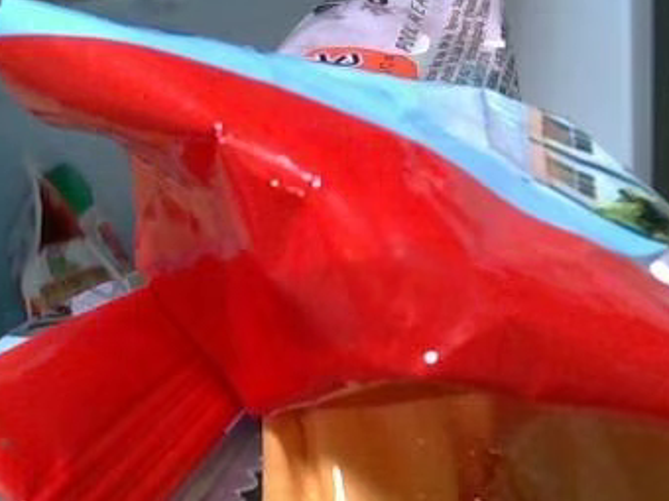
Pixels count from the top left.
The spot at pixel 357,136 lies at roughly 0.06 metres from the camera.
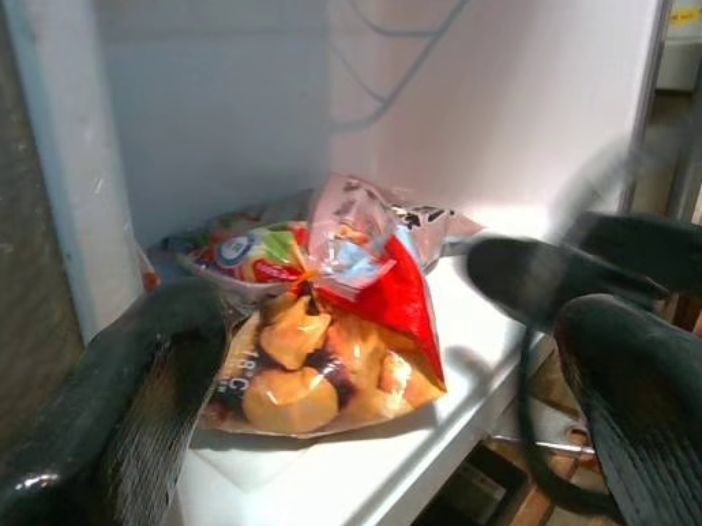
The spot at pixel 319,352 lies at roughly 0.21 metres from the camera.
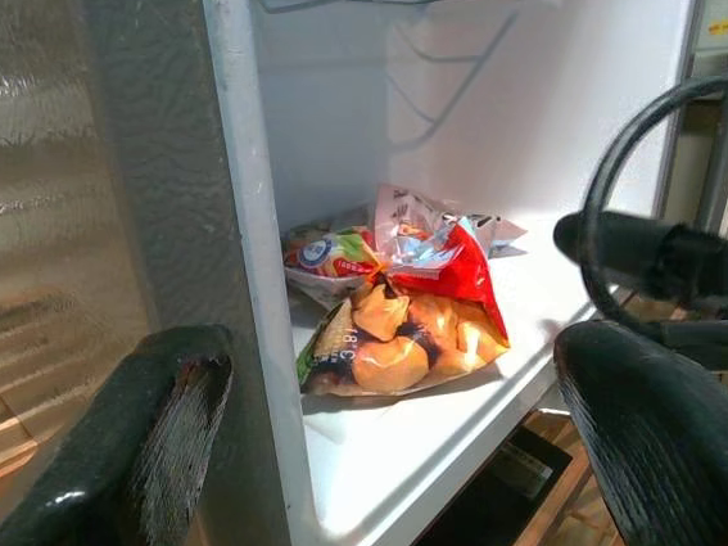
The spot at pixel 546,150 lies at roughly 0.44 metres from the camera.
